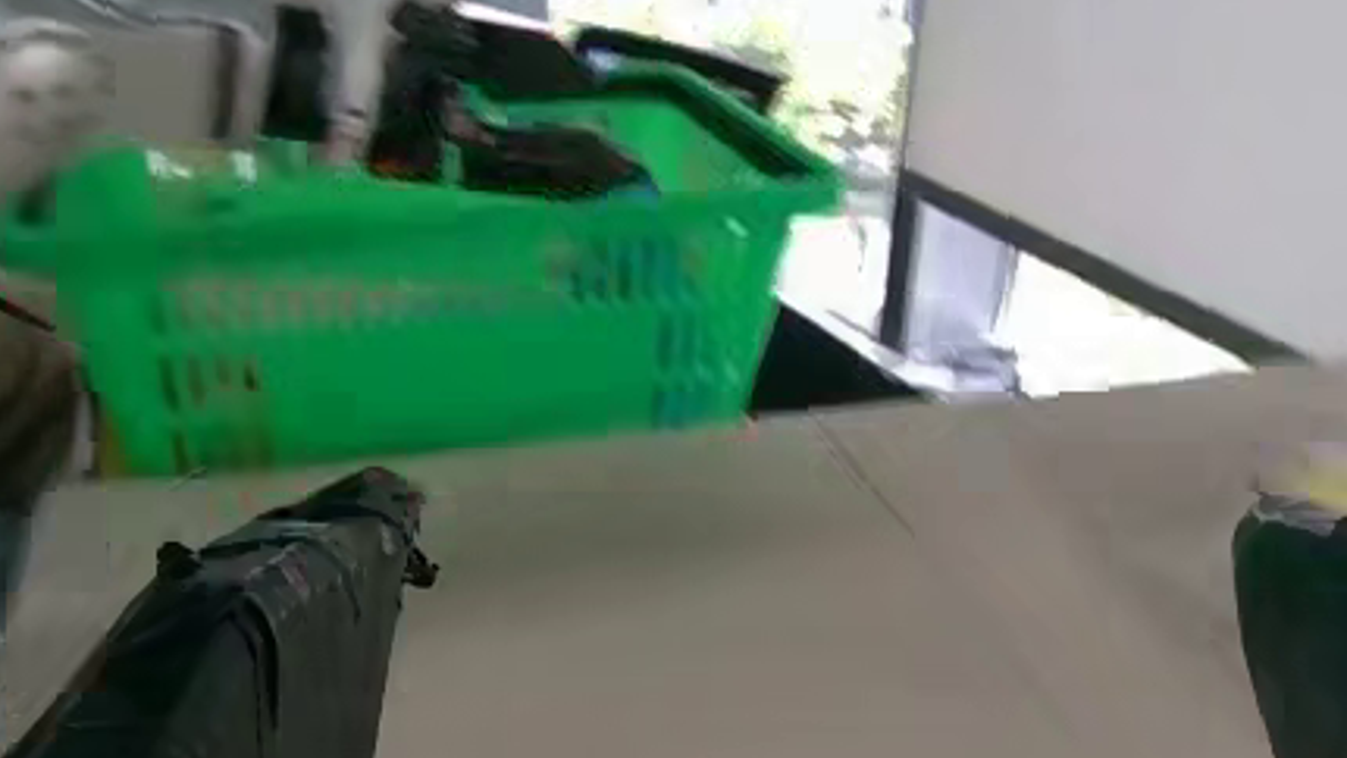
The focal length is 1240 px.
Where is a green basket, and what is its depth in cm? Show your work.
Location: (274, 308)
Edges: (64, 321), (789, 231)
Apparent span = sqrt((789 - 64)^2 + (321 - 231)^2) = 731 px
Real span: about 37.1 cm
Depth = focal length * real span / apparent span = 1240 * 37.1 / 731 = 62.9 cm
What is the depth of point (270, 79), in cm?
40.8
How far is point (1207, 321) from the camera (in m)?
1.02
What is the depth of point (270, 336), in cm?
59.4
